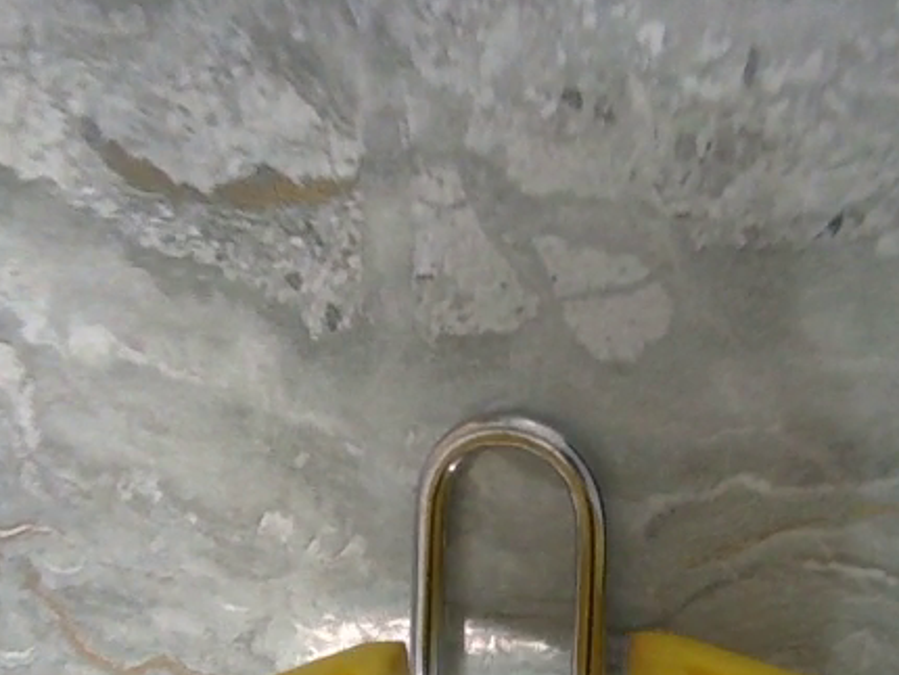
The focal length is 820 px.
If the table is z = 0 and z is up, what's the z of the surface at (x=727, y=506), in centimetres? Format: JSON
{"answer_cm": 0.0}
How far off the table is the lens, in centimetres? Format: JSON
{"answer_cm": 8.9}
